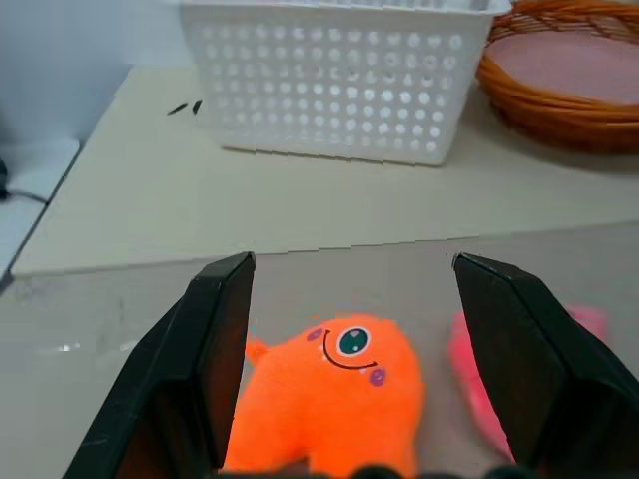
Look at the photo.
Query: What distance is the toy @ column 333, row 395 from the camera at? Give it in mm. Just the number.
Result: 188
Query: between the spot at column 218, row 284 and the spot at column 2, row 171 which is further from camera
Result: spot at column 2, row 171
Query: Which of the two, the spot at column 198, row 52 or the spot at column 86, row 309, is further from the camera?
Result: spot at column 198, row 52
Query: The spot at column 120, row 253 and the spot at column 555, row 338: which of them is farther from the lens?
Result: spot at column 120, row 253
